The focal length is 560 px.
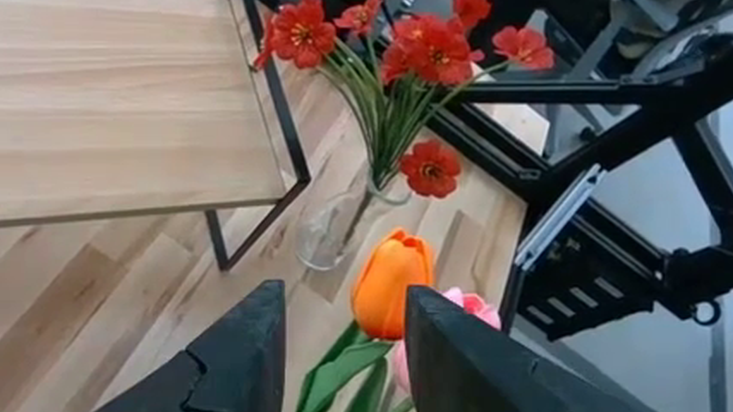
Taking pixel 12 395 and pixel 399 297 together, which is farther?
pixel 12 395

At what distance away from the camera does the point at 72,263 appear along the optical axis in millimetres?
445

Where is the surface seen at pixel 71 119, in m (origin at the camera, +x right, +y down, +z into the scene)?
(-0.196, -0.058, 0.348)

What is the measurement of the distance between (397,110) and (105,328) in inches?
11.53

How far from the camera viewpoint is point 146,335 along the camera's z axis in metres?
0.451

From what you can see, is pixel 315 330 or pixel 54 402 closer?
pixel 54 402

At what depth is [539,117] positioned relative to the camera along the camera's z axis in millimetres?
887

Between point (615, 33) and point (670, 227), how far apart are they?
3.870ft

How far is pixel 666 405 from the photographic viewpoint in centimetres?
202.0

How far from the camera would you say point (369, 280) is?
232mm

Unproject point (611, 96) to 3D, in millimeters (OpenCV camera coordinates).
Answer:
(265, -119, 641)

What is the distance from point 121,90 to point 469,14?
26.3 centimetres

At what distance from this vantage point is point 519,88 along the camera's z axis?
679 mm

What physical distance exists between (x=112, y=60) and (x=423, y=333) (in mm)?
369

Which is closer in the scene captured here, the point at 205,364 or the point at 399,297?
the point at 205,364

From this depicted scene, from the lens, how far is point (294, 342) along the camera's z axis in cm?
51.9

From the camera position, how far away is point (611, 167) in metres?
0.696
